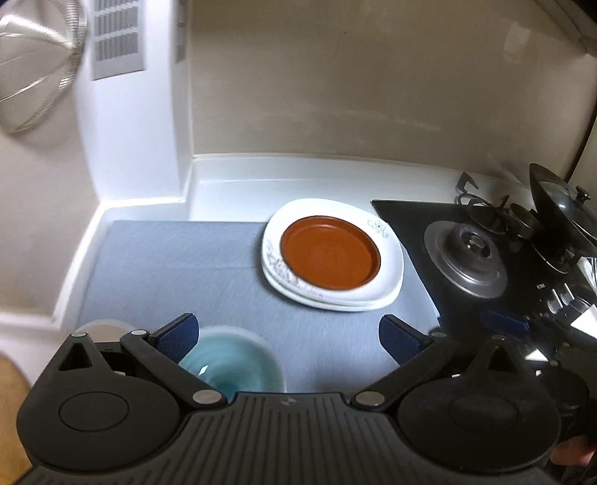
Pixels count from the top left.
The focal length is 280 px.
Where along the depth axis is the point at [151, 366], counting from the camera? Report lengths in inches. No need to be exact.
3 inches.
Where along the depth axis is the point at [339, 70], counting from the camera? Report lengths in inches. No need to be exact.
17 inches.
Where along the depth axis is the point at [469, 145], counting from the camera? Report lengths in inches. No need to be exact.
23 inches.
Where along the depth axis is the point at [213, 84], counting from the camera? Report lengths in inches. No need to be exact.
16 inches.
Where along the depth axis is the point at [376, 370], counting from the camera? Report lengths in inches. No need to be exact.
12 inches.
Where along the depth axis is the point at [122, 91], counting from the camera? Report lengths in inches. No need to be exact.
11 inches.
